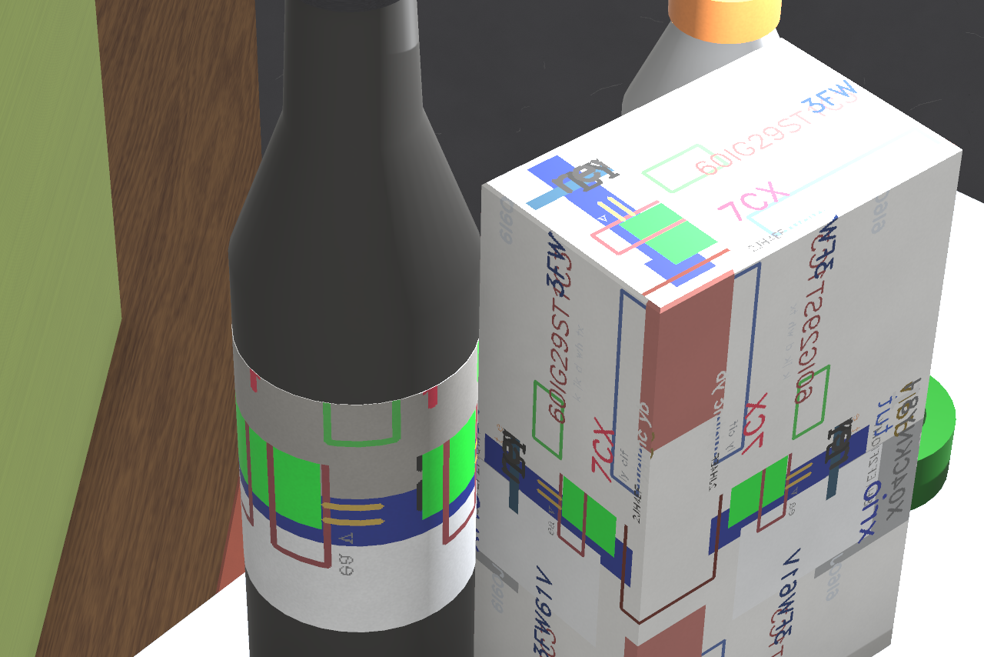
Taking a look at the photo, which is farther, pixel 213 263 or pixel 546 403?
pixel 213 263

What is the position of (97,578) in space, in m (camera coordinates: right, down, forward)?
(-0.386, 0.245, 2.848)

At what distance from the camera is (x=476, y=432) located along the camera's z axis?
71.6 cm

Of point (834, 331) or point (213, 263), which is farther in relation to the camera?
point (213, 263)

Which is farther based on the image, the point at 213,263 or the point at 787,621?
the point at 213,263

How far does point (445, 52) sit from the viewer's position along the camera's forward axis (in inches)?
72.06

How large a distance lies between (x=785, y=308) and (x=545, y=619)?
11.2cm

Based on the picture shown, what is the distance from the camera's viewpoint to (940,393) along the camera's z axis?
83.4 centimetres

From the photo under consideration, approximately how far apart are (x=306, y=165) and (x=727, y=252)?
97 millimetres

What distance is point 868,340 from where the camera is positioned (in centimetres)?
69.3

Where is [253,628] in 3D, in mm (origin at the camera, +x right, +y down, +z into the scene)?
(-62, 78, 752)

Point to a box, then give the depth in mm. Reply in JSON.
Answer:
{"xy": [709, 371], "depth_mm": 654}

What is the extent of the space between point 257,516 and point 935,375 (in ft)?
0.80

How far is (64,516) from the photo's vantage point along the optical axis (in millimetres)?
2873

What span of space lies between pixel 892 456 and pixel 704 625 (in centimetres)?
6.6

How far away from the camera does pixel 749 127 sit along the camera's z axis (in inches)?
26.85

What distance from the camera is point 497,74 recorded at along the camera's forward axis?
1838mm

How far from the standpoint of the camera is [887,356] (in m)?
0.70
